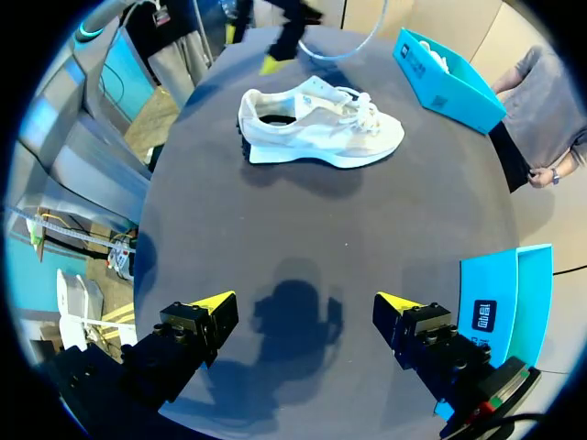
How much further from the camera does point column 399, row 182 appear to be than the sneaker at column 321, row 128?
(a) 75 millimeters
(b) 42 millimeters
(a) 75 millimeters
Of point column 338, row 131 and point column 421, row 177, is the latter farther from the camera?
(a) No
(b) Yes
(b) Yes
At what distance from the camera does point column 290, row 95 appear?
(a) 93 millimeters
(b) 260 millimeters
(c) 185 millimeters
(d) 131 millimeters
(b) 260 millimeters
Estimate how far from the lens point column 346, row 115 is.
(a) 126 millimeters
(b) 233 millimeters
(b) 233 millimeters
From this vantage point, how far off is point column 147, row 297?
(a) 252 millimeters
(b) 120 millimeters
(c) 532 millimeters
(d) 1122 millimeters
(a) 252 millimeters
